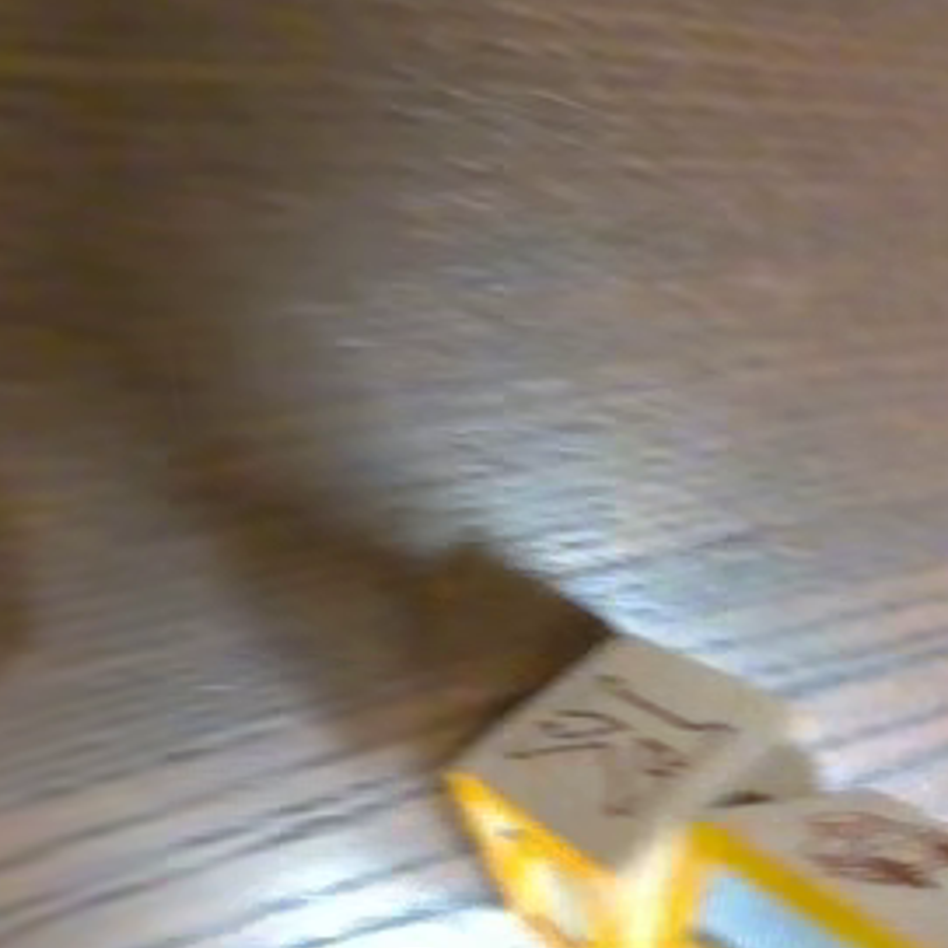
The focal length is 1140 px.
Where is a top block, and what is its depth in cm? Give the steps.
Pixel: (652, 736)
Edge pixels: (517, 909), (721, 674)
Size in the image = sqrt((721 - 517)^2 + (909 - 674)^2) = 311 px
Actual size ≈ 3.9 cm
Distance = focal length * actual size / size in the image = 1140 * 3.9 / 311 = 14.3 cm
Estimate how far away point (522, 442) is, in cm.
13.2
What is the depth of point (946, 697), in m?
0.197
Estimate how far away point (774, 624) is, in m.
0.166
